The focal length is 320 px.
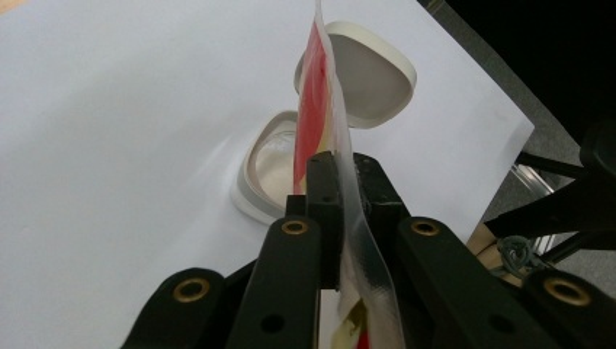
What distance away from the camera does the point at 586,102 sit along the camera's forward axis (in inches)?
35.95

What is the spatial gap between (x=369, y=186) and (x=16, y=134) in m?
0.318

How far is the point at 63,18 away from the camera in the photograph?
0.971 ft

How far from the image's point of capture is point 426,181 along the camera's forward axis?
37.8cm

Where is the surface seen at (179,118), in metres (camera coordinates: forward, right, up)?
(0.309, -0.126, 0.055)

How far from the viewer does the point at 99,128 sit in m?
0.285

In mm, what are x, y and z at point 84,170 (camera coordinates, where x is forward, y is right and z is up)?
(275, -196, 3)

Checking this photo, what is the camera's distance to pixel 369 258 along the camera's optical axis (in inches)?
3.13

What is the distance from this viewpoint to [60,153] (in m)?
0.272

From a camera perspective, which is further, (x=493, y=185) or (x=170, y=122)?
(x=493, y=185)

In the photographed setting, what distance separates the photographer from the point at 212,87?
1.068 feet

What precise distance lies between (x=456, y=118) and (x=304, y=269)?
16.09 inches

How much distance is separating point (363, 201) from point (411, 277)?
28mm

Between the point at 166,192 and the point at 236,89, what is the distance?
0.127 metres

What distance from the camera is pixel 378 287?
0.249 feet

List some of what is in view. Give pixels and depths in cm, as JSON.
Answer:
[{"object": "translucent jar", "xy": [250, 167], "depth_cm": 22.3}]

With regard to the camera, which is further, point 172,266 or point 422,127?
point 422,127

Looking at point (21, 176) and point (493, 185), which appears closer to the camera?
point (21, 176)
